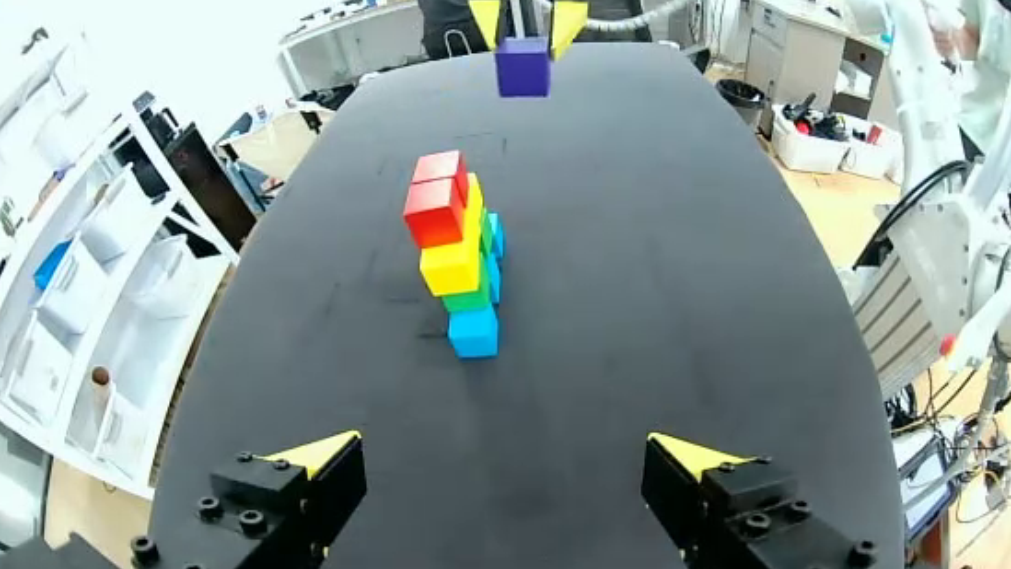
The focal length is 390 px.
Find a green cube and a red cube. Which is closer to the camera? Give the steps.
Green cube: at (474, 299), depth ≈ 26.4 cm
Red cube: at (433, 214), depth ≈ 22.1 cm
Compare the depths: 22.1 < 26.4
Closer: red cube
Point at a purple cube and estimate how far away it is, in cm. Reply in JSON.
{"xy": [523, 58], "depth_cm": 18.9}
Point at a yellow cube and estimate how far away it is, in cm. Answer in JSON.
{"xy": [450, 266], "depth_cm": 23.2}
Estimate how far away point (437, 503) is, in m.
0.23
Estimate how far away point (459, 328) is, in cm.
27.2
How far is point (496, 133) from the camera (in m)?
0.48
